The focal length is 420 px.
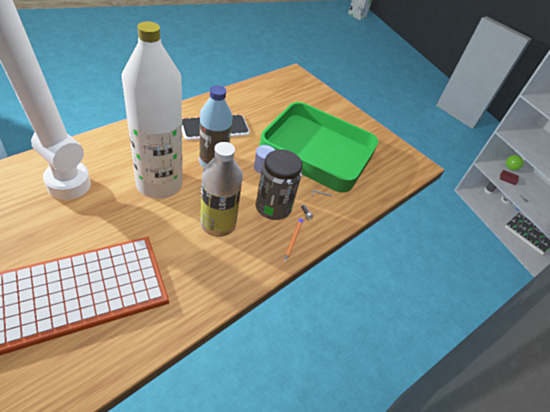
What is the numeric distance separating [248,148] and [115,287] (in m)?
0.42

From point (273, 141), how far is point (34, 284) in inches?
21.62

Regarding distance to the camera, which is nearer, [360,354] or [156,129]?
[156,129]

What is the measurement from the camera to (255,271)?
714mm

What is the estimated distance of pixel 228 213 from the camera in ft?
2.32

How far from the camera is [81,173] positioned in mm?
754

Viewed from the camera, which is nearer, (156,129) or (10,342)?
(10,342)

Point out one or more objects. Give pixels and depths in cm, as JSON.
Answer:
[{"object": "tray", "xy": [322, 145], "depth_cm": 96.6}, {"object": "bottle", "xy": [221, 192], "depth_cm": 66.5}, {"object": "pen", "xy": [293, 239], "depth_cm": 76.4}]

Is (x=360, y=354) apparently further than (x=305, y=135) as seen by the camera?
Yes

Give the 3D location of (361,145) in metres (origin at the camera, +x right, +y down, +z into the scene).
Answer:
(0.204, -0.143, 0.989)

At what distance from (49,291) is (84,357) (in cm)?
11.5

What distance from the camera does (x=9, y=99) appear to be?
7.408 ft

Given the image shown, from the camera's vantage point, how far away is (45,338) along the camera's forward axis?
576mm

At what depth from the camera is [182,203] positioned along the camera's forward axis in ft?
2.59

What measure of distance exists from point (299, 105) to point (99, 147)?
1.510 ft

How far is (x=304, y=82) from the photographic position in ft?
3.74

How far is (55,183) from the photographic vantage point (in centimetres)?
73.0

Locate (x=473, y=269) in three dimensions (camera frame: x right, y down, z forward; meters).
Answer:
(0.929, 0.296, 1.967)
